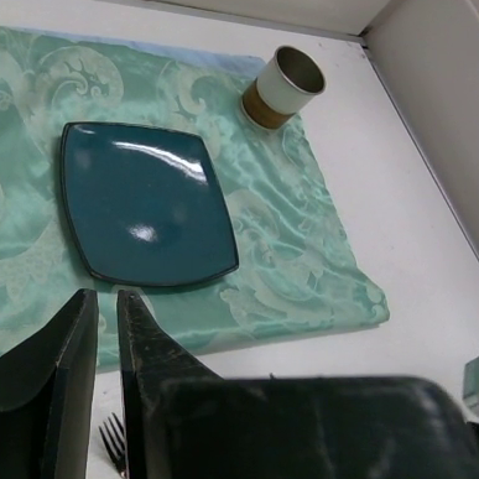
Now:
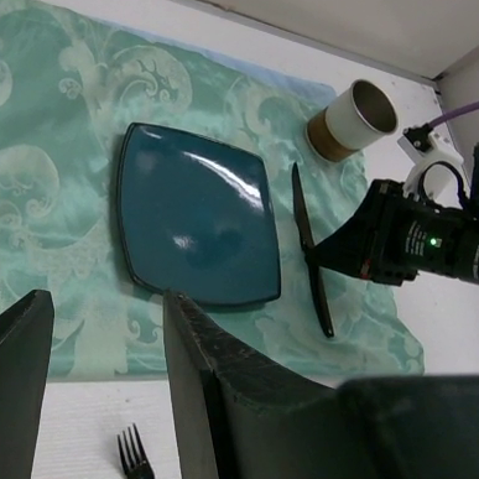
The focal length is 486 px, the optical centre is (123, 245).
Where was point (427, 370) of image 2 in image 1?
[392, 313]
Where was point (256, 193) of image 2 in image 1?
[201, 171]
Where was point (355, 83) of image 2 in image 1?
[278, 50]
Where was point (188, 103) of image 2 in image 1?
[121, 95]
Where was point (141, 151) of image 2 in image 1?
[80, 149]
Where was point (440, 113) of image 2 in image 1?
[369, 66]
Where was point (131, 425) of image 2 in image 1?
[111, 415]
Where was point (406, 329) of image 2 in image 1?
[367, 278]
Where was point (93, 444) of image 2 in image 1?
hidden
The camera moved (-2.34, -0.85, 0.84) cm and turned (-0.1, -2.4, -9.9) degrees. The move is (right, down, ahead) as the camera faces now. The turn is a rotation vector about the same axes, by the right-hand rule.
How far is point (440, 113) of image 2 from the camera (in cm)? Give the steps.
In image 1: (369, 66)
Lens distortion: small
With the camera's turn undone = (369, 66) rotated by (0.1, 2.4, 9.9) degrees = (423, 109)
Shift in x = 423 - 440 = -17 px
Pixels from centre = 423 - 123 = 300 px
Depth = (focal length * move right - pixels from centre * move ahead) / shift = (486 * (-2.34) - 300 * 0.84) / (-17) = (-1137.24 - 252) / (-17) = -1389.24 / (-17) = 81.7 cm
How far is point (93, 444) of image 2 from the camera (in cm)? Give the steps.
In image 1: hidden, so can't triangulate
Depth by eye ≈ 38.0 cm
